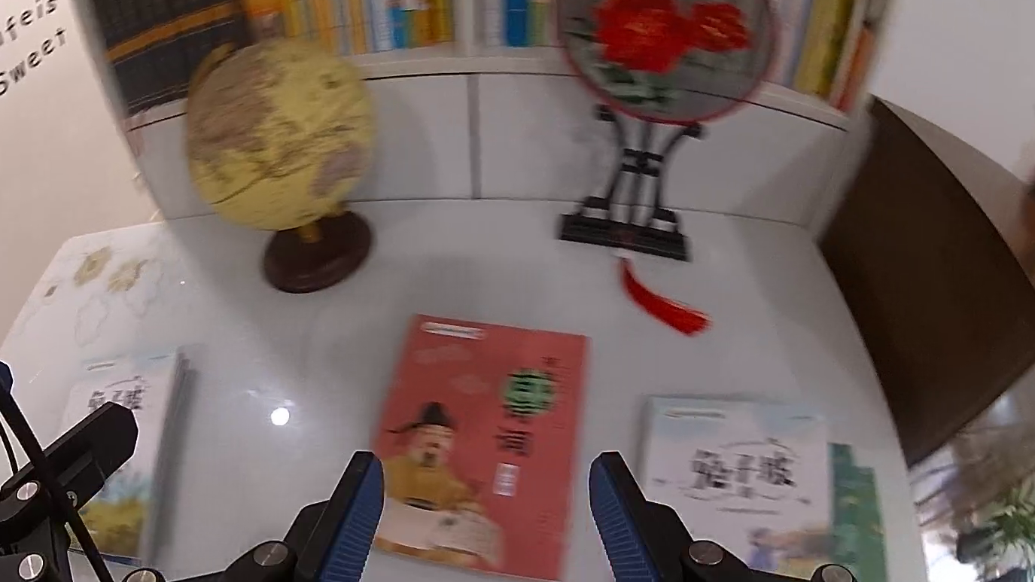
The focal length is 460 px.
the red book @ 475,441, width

16.3 centimeters

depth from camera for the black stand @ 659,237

49.7 centimeters

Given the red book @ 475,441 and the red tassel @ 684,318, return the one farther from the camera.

the red tassel

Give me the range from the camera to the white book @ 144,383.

37.9 centimeters

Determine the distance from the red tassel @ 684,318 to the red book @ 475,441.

24.8 centimeters

